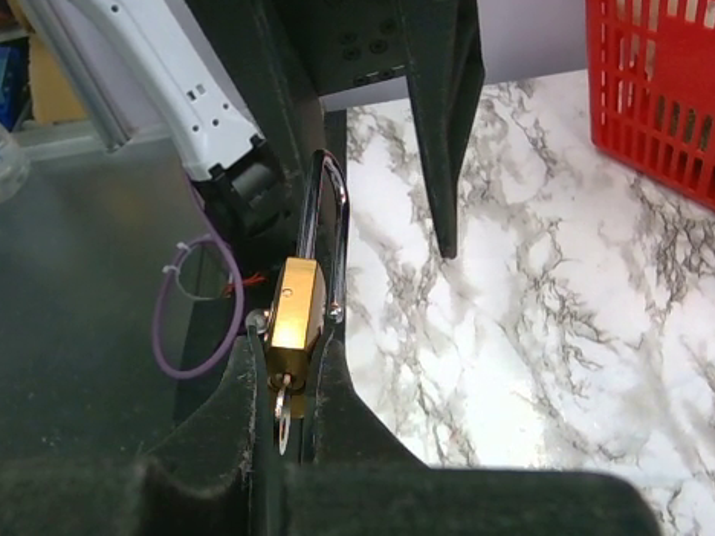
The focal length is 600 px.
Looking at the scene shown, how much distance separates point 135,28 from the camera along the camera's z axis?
0.47 meters

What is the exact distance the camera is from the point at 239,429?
0.09m

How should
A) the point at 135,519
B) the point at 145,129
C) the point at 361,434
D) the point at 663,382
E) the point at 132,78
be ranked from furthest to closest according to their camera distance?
1. the point at 145,129
2. the point at 132,78
3. the point at 663,382
4. the point at 361,434
5. the point at 135,519

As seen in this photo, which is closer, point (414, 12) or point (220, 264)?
point (414, 12)

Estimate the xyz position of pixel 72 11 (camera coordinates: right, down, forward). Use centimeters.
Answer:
(-34.5, -31.0, 70.3)

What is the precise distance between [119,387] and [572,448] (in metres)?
0.41

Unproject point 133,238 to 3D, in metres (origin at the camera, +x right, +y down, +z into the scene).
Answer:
(-0.273, -0.035, 0.714)

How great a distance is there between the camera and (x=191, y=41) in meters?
0.49

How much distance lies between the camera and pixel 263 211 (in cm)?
55.0

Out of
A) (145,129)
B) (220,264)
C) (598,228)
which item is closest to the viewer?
(598,228)

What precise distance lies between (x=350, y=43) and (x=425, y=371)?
0.37 metres

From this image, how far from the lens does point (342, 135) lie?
772 mm

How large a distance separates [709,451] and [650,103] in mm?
304

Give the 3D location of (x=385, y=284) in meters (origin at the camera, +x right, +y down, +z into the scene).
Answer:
(0.027, 0.017, 0.605)

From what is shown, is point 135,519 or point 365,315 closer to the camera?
point 135,519

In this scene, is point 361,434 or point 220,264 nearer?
point 361,434

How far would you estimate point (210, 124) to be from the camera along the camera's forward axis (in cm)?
50.9

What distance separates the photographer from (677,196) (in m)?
0.61

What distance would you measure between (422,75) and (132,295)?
1.836ft

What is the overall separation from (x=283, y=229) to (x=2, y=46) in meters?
2.30

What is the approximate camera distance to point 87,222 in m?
0.75

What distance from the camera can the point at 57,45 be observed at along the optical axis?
2.353 ft

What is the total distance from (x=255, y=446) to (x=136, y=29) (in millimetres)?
466
